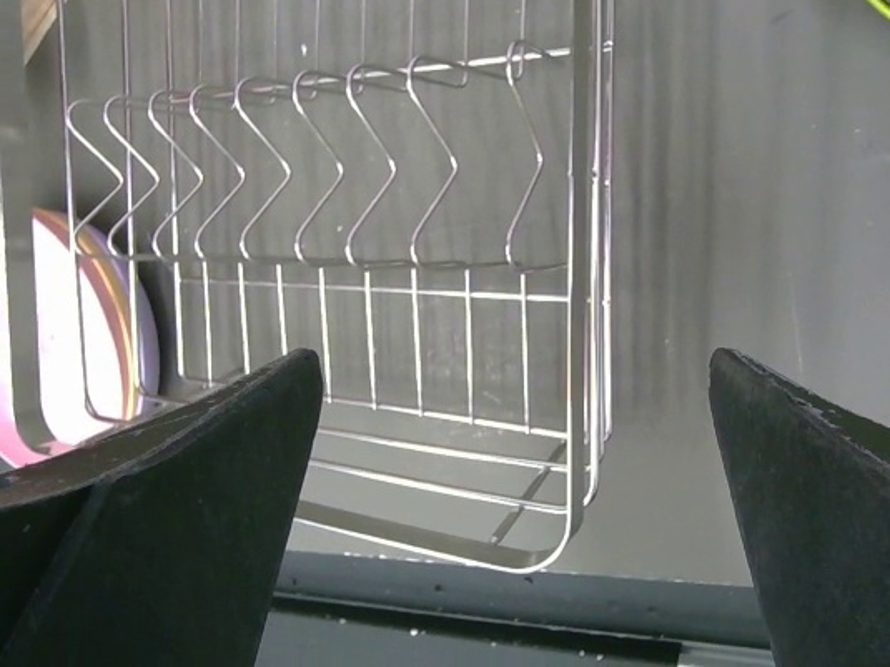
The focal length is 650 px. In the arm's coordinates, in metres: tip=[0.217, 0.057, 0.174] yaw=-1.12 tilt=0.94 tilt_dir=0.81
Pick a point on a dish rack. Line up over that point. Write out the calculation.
Dish rack: pixel (336, 83)
Spot straight below the gripper: (672, 312)
Gap right in the image ≈ -0.190 m
Gap up in the image ≈ 0.123 m
Image right, in the arm's axes = (cos(yaw), sin(yaw)) = (cos(-1.12), sin(-1.12)) = (0.436, -0.900)
Image up, in the arm's axes = (-sin(yaw), cos(yaw)) = (0.900, 0.436)
Move = gap right × image right + gap up × image up = -0.190 × (0.436, -0.900) + 0.123 × (0.900, 0.436) = (0.028, 0.225) m
Goal = tip + move = (0.217, 0.057) + (0.028, 0.225) = (0.245, 0.282) m
Distance to move = √(0.028² + 0.225²) = 0.227 m
Lined up already (within 0.02 m)? 0.227 ≥ 0.02, so no
